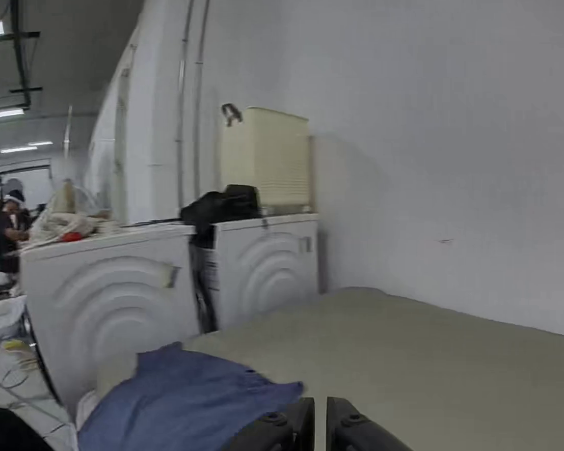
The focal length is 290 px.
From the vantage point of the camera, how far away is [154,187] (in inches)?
67.70

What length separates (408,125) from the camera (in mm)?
1124

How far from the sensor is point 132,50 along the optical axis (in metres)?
2.295

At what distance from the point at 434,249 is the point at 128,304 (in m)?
1.144

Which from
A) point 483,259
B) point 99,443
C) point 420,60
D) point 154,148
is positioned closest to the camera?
point 99,443

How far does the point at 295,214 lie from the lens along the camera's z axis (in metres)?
1.430

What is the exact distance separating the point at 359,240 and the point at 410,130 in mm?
561

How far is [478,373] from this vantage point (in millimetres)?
513

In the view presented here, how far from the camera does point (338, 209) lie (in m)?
1.441

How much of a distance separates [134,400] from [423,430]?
1.941 feet

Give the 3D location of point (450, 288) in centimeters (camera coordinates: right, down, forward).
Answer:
(67.9, 24.0, 101.3)

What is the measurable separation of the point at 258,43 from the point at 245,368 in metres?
2.081

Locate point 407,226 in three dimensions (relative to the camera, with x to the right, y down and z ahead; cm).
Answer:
(53.3, -0.8, 115.8)

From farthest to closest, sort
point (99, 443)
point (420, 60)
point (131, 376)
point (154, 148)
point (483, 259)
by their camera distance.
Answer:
point (154, 148) → point (420, 60) → point (483, 259) → point (131, 376) → point (99, 443)

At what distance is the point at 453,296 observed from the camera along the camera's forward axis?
100.3 centimetres

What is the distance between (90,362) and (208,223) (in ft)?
2.030

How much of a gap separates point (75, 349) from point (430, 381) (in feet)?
3.207

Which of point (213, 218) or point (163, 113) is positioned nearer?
point (213, 218)

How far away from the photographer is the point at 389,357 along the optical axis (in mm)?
649

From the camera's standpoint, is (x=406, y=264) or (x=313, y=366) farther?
(x=406, y=264)

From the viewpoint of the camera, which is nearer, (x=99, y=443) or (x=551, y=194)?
(x=99, y=443)

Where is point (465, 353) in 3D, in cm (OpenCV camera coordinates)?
(49.5, 33.4, 61.8)

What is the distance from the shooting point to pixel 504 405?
0.380m
